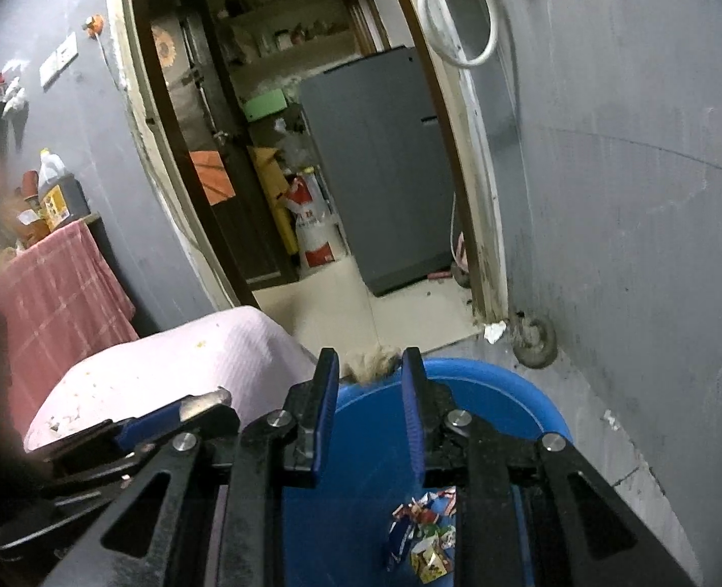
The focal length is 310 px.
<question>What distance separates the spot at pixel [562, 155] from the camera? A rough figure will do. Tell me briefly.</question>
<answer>The range from the camera to the spot at pixel [562, 155] is 19 in.</answer>
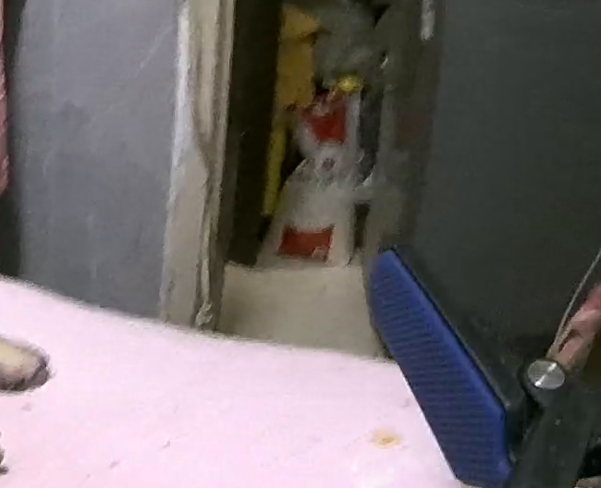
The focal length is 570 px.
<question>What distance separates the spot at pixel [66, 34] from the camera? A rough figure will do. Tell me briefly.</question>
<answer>The range from the camera to the spot at pixel [66, 34] is 24 in.</answer>
